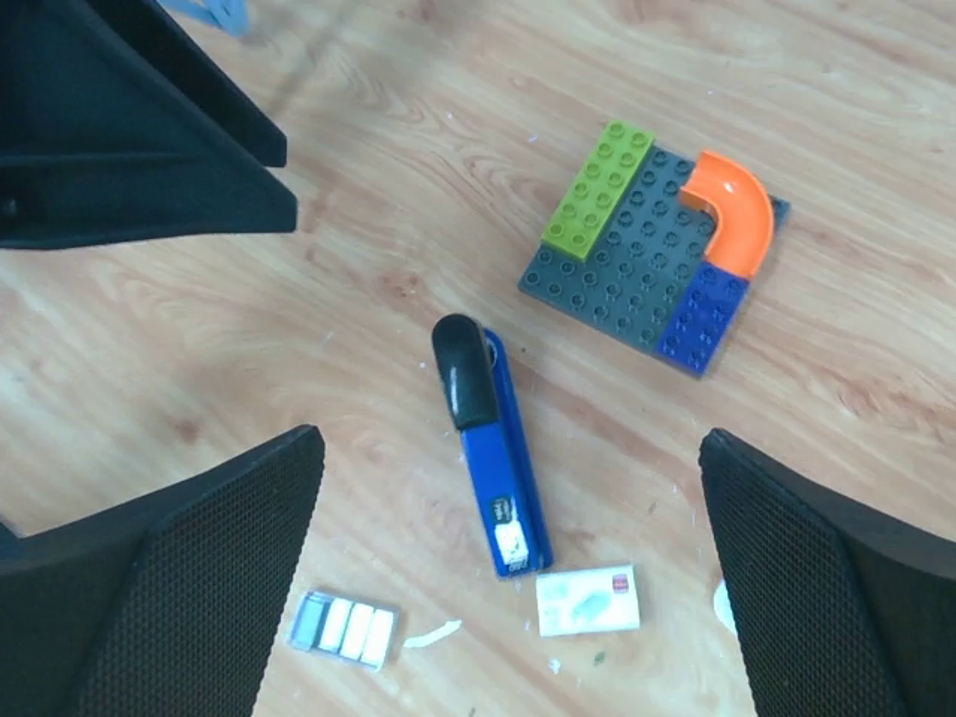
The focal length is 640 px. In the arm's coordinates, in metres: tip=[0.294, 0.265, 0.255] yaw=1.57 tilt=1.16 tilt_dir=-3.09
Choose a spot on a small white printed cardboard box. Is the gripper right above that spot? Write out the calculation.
Small white printed cardboard box: pixel (586, 598)
Spot straight below the gripper: (573, 506)
Gap right in the picture ≈ 0.007 m
Gap up in the picture ≈ -0.050 m
Picture right, in the arm's axes = (cos(yaw), sin(yaw)) = (cos(1.57), sin(1.57)) = (0.001, 1.000)
Picture up, in the arm's axes = (-sin(yaw), cos(yaw)) = (-1.000, 0.001)
Move = gap right × picture right + gap up × picture up = 0.007 × (0.001, 1.000) + (-0.050) × (-1.000, 0.001) = (0.050, 0.007) m
New position = tip + move = (0.294, 0.265) + (0.050, 0.007) = (0.344, 0.272) m
Distance to move = √(0.050² + 0.007²) = 0.050 m
Lined up (within 0.02 m)? 0.050 ≥ 0.02, so no
